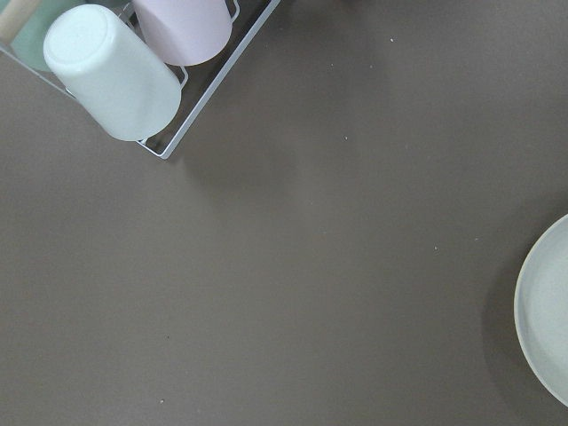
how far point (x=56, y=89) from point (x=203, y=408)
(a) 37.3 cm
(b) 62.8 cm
a
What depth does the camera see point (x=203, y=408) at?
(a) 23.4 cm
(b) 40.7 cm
b
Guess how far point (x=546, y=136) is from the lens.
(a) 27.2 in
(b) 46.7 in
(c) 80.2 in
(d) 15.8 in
d
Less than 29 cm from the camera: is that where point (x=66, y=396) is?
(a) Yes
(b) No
b
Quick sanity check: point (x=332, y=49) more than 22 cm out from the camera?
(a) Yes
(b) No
a
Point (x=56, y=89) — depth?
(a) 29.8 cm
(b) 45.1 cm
b
